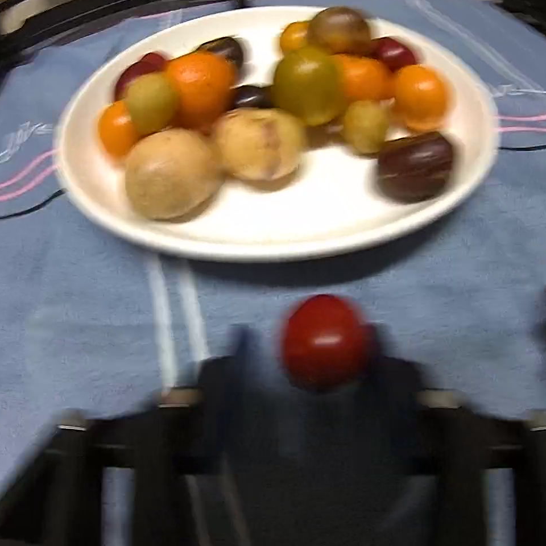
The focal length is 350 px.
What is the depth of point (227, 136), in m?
0.145
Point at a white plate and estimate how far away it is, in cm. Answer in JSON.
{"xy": [330, 212], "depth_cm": 15.9}
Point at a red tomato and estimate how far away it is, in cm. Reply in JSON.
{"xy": [324, 338], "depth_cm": 10.2}
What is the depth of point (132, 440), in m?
0.062
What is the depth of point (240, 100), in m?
0.169
